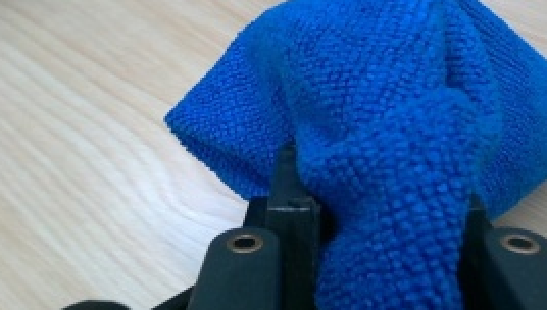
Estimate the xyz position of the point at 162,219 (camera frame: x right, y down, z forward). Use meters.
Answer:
(-0.047, 0.028, 0.199)

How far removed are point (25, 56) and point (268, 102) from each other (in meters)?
0.223

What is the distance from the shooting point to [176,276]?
0.182 metres

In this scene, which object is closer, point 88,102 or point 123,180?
point 123,180

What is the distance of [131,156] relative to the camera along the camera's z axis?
223 mm

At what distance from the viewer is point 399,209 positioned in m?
0.071

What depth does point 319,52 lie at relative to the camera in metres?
0.090

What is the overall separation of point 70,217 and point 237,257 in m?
0.161

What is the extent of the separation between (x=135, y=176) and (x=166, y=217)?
0.029 metres

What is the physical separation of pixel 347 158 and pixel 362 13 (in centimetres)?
3.3

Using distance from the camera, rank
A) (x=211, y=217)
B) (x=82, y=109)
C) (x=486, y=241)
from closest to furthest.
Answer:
(x=486, y=241) → (x=211, y=217) → (x=82, y=109)

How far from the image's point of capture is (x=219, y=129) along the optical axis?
0.430 feet

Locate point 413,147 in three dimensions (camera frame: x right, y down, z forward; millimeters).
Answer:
(24, -1, 73)

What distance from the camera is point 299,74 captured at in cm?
9.1

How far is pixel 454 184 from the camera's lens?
0.232ft

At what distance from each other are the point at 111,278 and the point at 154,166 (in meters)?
0.055

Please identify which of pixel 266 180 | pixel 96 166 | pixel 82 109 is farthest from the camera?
pixel 82 109

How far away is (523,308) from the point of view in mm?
53

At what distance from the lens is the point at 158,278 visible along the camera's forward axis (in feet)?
0.600

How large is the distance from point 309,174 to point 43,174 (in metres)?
0.182

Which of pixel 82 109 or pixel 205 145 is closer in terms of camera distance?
pixel 205 145

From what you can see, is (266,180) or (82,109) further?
(82,109)

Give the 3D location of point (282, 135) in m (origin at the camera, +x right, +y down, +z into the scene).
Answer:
(0.003, -0.005, 0.115)
